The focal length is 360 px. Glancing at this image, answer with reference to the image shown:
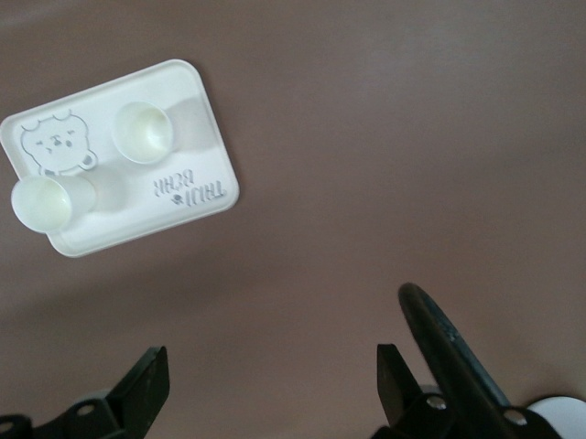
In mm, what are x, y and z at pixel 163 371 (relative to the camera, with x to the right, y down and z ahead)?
(-54, 62, 143)

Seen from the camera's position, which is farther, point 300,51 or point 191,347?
point 191,347

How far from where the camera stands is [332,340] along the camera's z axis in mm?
591

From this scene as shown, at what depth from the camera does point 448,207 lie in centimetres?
53.6

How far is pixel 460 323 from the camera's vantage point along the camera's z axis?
1.902 feet

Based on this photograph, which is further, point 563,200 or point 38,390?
point 38,390

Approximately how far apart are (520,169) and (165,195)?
532 millimetres

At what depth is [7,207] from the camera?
0.55m

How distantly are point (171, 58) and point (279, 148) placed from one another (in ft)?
0.64

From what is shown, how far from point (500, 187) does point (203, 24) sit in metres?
0.49

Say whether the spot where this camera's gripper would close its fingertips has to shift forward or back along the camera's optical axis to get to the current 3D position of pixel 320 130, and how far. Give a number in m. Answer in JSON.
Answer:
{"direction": "forward", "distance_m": 0.348}

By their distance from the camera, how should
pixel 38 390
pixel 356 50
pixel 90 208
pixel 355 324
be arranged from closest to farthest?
pixel 356 50 < pixel 90 208 < pixel 355 324 < pixel 38 390

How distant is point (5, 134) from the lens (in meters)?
0.52

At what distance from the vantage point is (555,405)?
59.9 centimetres

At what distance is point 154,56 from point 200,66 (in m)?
0.07

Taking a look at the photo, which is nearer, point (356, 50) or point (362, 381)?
point (356, 50)

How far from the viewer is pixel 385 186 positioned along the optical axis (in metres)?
0.53

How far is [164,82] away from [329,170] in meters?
0.27

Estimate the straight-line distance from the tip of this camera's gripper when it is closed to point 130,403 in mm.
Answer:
65

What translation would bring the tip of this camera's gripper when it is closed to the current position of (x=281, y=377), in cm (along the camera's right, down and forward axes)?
(-1.3, 21.0, 44.5)

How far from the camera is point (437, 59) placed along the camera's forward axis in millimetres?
488

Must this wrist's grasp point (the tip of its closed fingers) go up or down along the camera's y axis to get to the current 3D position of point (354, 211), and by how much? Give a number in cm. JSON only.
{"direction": "up", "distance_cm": 7.4}

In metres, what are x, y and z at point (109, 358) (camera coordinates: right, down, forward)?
(-0.320, 0.238, 0.604)

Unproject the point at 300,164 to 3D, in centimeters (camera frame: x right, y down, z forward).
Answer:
(0.8, -8.4, 52.4)

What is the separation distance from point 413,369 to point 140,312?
0.47 m

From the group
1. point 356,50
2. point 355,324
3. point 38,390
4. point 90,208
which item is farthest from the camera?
point 38,390

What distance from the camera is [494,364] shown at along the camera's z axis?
23.55 inches
